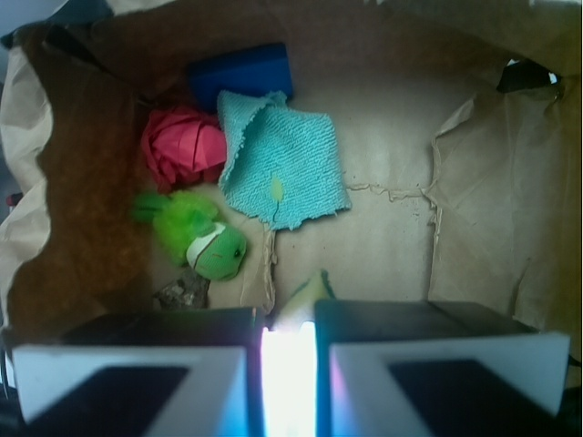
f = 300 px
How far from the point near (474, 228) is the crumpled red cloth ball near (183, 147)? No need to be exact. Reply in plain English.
Around 18 cm, point to point.
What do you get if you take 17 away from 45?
It's 28
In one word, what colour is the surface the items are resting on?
Brown
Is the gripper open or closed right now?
The gripper looks open, with a gap between its two jaws.
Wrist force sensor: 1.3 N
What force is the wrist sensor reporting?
The wrist sensor reports 1.3 N.
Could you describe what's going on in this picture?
A gripper reaches down into a brown, paper-lined container holding a few scattered items. Among them are a teal cloth, a blue block, a crumpled red ball and a bright green plush toy. A bright light glows between the gripper's jaws at the bottom of the view.
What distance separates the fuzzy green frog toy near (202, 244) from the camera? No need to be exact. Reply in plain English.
It's roughly 17 cm from the lens.
